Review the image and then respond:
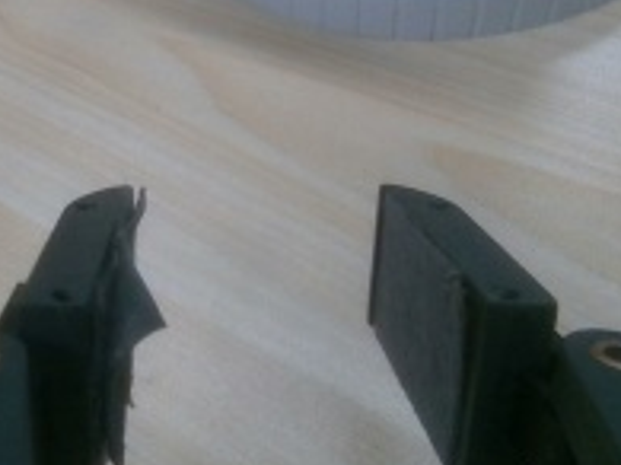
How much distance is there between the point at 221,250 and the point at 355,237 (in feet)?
0.098

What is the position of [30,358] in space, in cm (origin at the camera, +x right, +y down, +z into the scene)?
(-2.9, 1.3, 6.9)

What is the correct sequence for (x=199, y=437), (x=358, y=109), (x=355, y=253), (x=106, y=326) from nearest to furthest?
(x=106, y=326), (x=199, y=437), (x=355, y=253), (x=358, y=109)

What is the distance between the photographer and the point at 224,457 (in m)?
0.130

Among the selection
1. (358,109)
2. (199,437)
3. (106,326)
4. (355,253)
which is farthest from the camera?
(358,109)

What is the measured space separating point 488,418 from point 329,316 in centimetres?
6.8

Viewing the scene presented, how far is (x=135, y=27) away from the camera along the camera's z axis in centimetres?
20.0

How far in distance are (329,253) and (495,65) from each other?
7.2 centimetres

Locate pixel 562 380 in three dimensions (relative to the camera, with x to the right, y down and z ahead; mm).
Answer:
(24, 14, 74)

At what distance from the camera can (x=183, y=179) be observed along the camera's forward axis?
16.7 cm

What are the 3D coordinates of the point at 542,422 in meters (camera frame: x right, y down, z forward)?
(0.023, 0.019, 0.078)

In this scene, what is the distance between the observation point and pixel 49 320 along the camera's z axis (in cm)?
6.9

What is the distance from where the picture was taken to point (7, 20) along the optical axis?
8.04 inches

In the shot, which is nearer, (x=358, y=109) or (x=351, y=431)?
(x=351, y=431)

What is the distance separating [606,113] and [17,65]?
0.158 meters

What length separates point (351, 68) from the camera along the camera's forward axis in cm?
18.7

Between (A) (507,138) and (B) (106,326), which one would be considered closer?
(B) (106,326)

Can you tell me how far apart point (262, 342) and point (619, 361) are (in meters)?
0.080

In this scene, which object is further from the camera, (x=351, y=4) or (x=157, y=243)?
(x=351, y=4)

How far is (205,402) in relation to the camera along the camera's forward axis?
5.37 inches

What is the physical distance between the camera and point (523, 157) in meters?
0.170

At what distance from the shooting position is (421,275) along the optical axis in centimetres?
9.0
